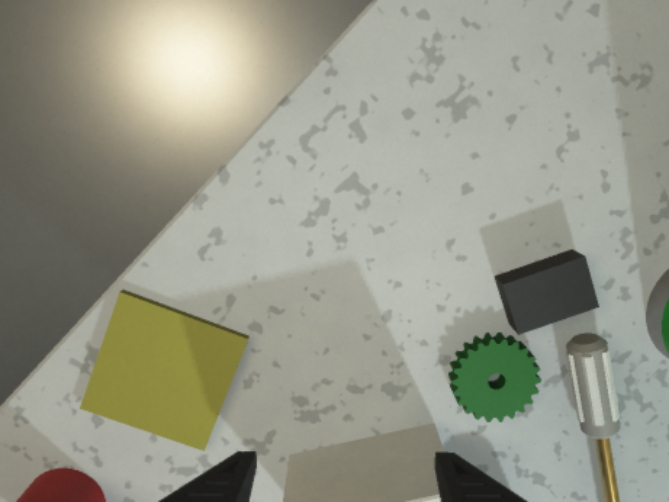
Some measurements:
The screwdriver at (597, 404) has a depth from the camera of 28.1 cm.
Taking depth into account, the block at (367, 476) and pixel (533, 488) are 10.4 cm apart.
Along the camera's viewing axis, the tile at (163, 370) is 29.5 cm out.
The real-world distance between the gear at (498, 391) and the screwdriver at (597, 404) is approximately 4.7 cm.
